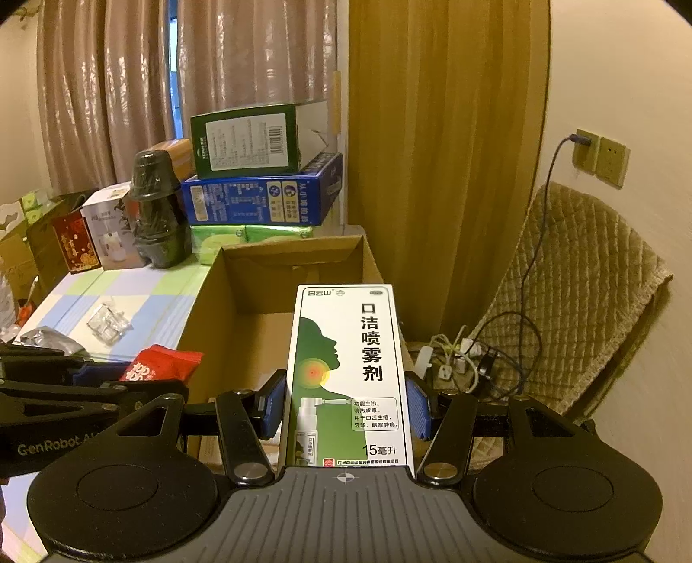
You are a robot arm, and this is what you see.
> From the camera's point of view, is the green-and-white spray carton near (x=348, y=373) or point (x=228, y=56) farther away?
Point (x=228, y=56)
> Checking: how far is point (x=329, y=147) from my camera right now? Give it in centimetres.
About 69.3 cm
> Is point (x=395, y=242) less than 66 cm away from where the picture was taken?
No
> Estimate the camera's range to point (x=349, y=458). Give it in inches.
About 4.4 in
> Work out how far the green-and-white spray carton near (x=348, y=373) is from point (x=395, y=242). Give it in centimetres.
About 73.0 cm
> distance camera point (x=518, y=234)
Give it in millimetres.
About 823 mm
